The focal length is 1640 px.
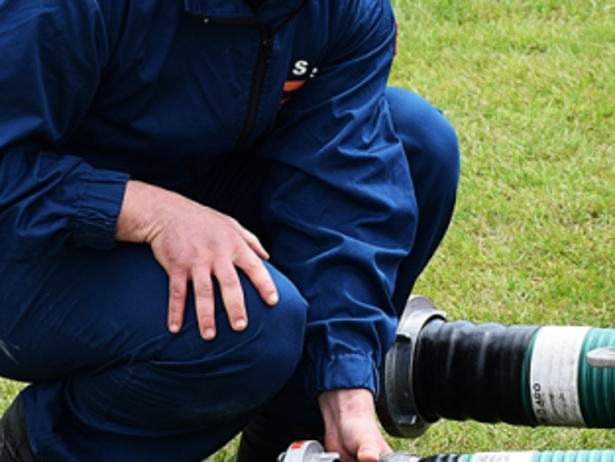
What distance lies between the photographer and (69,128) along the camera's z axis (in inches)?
114

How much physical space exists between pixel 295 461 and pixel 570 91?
3588 mm

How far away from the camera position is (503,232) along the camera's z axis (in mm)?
4946

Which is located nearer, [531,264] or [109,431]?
[109,431]

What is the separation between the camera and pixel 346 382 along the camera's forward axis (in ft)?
9.65

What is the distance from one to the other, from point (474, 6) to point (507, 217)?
2366 mm

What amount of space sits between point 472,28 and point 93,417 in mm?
4273

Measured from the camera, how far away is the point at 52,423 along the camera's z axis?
121 inches

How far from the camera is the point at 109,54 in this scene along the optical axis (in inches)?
112

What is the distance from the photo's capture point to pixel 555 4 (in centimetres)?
726

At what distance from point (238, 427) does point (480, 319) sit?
137cm

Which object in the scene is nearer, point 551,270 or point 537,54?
point 551,270

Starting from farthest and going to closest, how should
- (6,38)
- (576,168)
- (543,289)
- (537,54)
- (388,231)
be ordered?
(537,54)
(576,168)
(543,289)
(388,231)
(6,38)

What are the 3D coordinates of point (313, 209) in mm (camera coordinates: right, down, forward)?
(12, -42, 3137)

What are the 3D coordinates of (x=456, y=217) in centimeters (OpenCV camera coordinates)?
(47, -4, 509)

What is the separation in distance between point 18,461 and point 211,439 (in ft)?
1.34

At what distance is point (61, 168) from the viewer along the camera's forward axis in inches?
109

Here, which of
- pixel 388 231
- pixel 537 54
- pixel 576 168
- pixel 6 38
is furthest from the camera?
pixel 537 54

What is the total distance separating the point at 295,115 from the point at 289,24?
9.6 inches

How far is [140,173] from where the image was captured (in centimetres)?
308

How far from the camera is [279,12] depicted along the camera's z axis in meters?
2.93

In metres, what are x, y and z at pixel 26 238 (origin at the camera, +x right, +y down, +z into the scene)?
(-0.47, 0.01, 2.76)

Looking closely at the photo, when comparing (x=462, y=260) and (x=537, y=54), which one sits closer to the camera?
(x=462, y=260)
